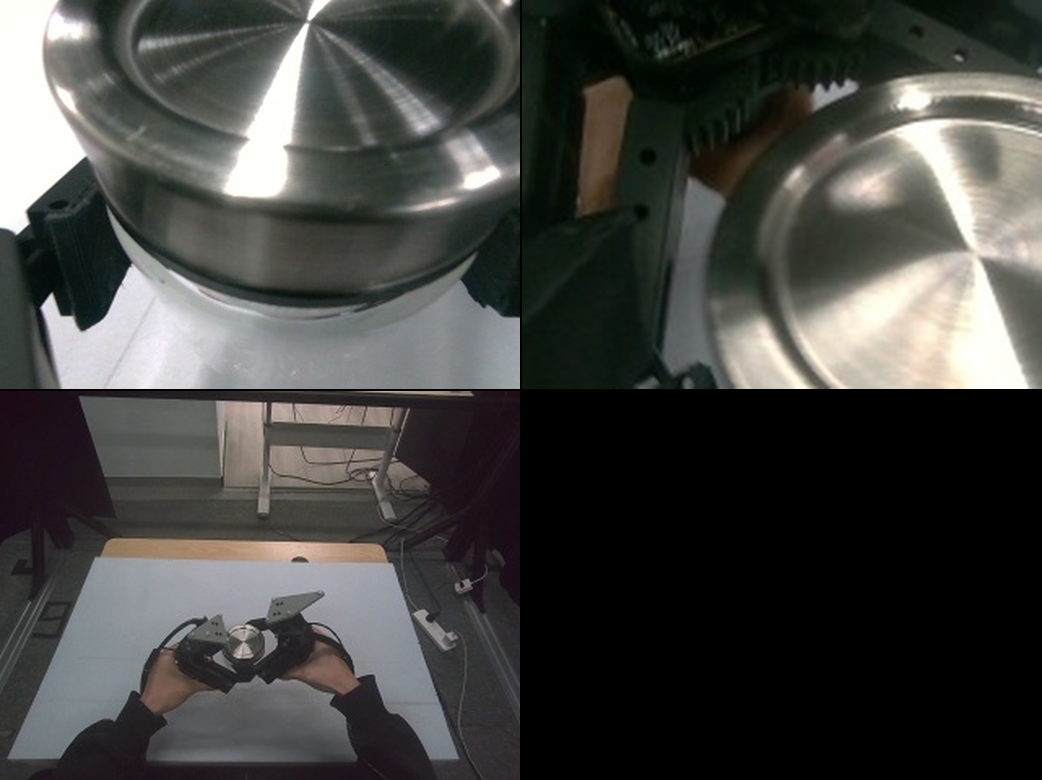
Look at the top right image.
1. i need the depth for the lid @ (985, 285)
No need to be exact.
0.07 m
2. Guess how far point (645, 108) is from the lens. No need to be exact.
0.12 m
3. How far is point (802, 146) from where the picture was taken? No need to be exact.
0.08 m
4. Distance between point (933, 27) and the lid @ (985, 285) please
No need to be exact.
0.07 m
